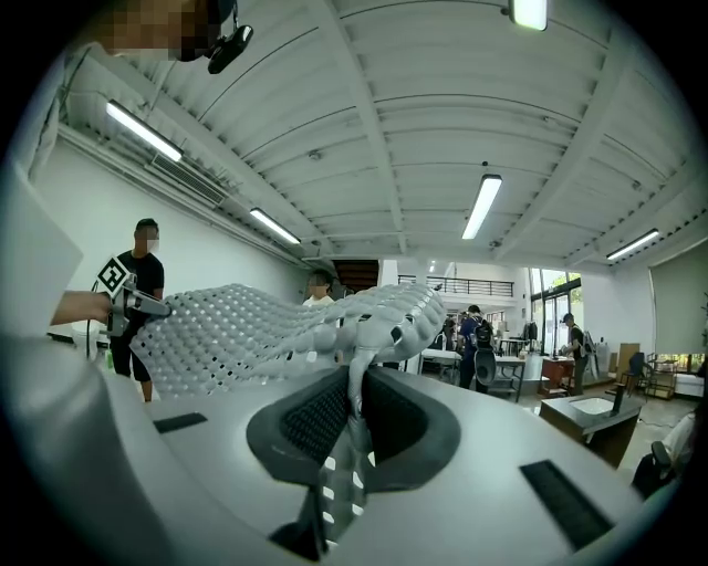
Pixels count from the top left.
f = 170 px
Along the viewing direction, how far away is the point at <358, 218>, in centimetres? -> 275.8 centimetres
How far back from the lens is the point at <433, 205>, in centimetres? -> 210.8 centimetres
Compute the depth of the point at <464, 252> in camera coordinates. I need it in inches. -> 120.4 inches
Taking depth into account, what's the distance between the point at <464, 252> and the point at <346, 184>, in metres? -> 2.650 metres
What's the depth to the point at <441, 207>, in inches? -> 82.9 inches
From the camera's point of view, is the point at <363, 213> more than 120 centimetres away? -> yes
